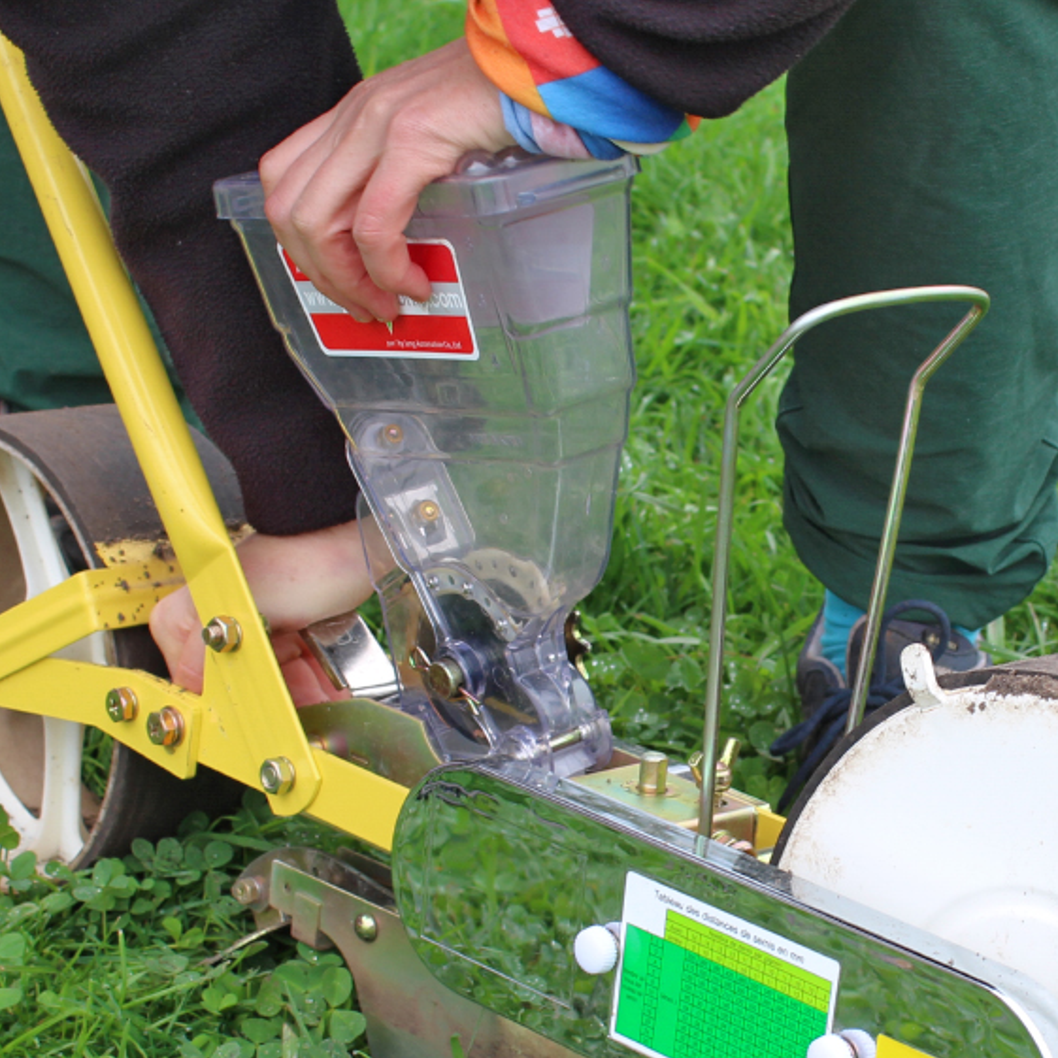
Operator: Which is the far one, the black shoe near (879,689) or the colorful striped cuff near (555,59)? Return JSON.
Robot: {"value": "black shoe"}
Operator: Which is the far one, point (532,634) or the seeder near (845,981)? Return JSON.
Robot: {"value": "point (532,634)"}
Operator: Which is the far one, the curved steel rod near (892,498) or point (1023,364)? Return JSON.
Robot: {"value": "point (1023,364)"}
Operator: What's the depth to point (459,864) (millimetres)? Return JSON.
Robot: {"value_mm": 1281}
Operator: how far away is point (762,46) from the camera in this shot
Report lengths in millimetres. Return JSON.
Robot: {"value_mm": 1099}
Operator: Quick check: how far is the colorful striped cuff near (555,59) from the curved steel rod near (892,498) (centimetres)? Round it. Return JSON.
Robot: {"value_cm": 23}
